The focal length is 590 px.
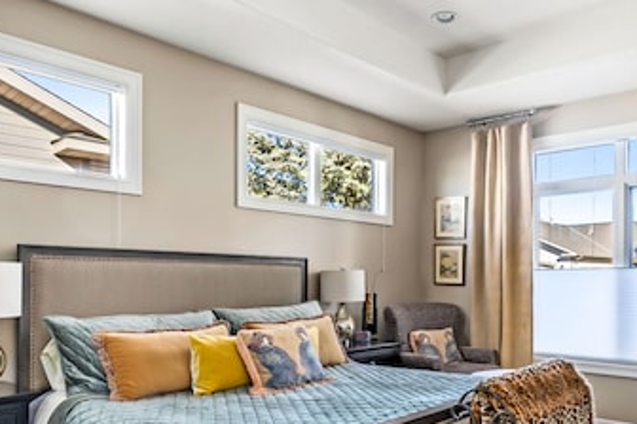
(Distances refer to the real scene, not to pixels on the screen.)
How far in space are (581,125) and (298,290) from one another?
105 inches

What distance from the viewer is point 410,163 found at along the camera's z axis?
5703 millimetres

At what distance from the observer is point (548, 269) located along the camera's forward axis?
15.9 feet

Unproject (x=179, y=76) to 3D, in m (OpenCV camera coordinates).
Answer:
(-0.87, -0.86, 4.05)

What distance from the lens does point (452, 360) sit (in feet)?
15.1

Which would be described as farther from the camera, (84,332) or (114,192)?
(114,192)

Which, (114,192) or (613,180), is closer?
(114,192)

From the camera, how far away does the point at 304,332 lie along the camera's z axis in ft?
11.2

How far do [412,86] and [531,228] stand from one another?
1.62 metres

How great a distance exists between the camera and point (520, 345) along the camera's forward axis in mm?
4739

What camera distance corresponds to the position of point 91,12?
3.61 metres

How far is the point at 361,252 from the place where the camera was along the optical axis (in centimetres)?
517

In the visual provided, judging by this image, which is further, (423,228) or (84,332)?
(423,228)

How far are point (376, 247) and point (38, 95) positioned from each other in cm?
286

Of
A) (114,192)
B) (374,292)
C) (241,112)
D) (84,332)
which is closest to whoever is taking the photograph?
(84,332)

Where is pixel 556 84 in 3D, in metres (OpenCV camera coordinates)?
(1.80, -0.96, 4.32)

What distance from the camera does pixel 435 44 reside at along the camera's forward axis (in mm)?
4523

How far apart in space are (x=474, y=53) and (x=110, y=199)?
2845 millimetres

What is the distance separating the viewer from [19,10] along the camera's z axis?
3404mm

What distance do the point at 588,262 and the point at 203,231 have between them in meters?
3.06

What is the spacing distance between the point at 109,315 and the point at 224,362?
835mm

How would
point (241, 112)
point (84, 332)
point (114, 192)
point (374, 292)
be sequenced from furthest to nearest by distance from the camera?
point (374, 292) > point (241, 112) > point (114, 192) > point (84, 332)

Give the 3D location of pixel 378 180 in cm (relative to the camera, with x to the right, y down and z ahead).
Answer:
(57, -28, 546)
